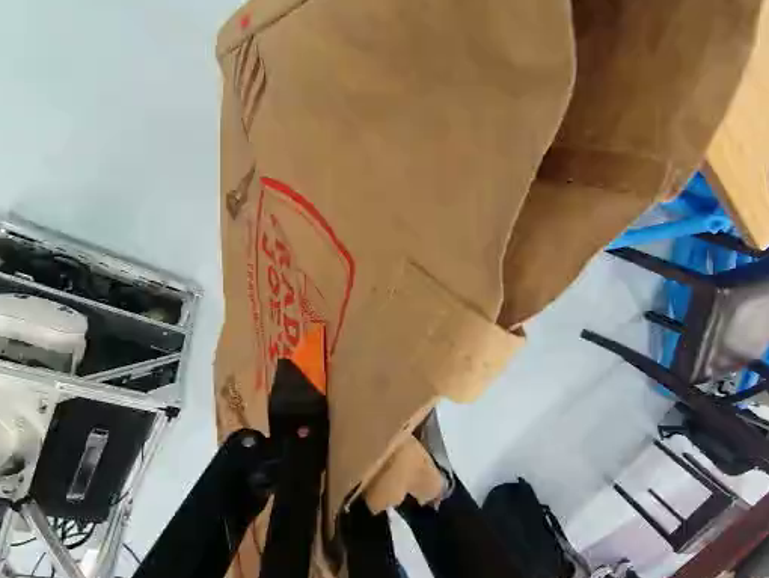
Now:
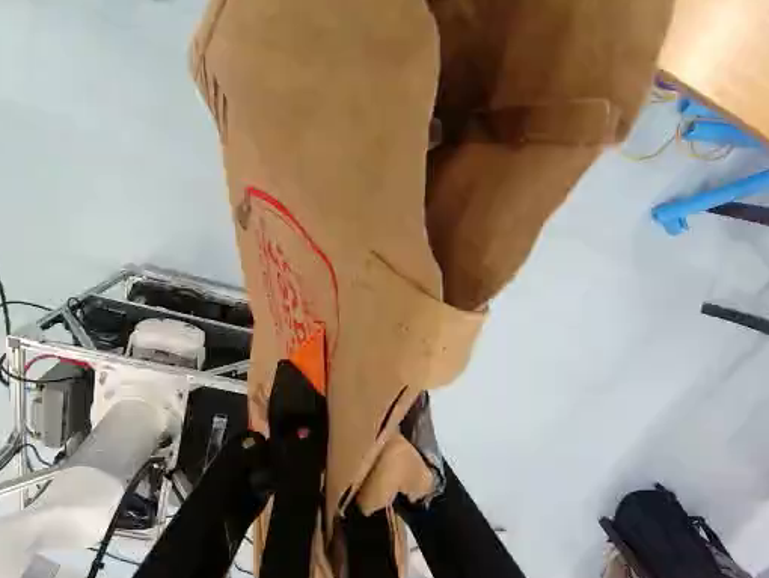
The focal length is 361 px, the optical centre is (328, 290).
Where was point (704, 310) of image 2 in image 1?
[583, 335]
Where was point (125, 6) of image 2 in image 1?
out of view
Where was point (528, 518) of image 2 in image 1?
hidden
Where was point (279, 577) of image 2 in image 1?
on the gripper
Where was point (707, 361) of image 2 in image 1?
[576, 377]
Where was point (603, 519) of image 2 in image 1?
hidden
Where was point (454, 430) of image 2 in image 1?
hidden
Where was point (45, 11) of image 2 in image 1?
out of view
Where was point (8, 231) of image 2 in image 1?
out of view
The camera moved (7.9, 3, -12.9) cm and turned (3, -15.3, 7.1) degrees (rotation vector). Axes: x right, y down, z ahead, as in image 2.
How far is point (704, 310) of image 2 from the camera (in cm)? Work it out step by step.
Same point in image 1: (583, 335)
Lens distortion: too large to triangulate
Depth by eye ≈ 134.8 cm
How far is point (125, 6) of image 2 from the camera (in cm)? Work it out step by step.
Same point in image 1: out of view, so can't triangulate
Depth by eye ≈ 95.4 cm
